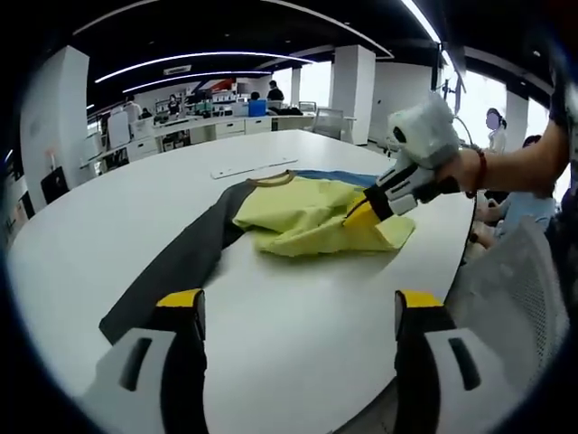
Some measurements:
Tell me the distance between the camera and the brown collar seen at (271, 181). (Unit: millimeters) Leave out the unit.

480

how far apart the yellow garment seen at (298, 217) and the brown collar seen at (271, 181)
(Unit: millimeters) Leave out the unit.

202

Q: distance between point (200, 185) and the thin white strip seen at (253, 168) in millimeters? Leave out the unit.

175

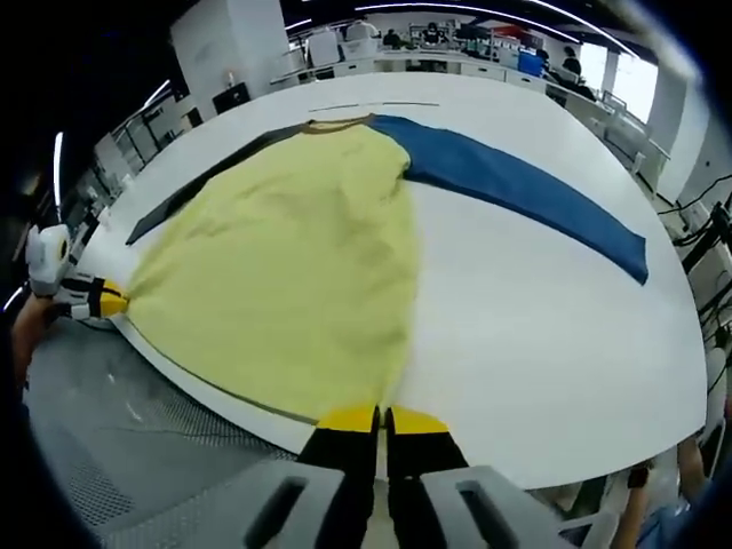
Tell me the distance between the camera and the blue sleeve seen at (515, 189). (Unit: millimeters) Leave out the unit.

209

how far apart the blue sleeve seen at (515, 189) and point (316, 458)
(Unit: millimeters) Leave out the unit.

275

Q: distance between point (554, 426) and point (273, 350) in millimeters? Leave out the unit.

188

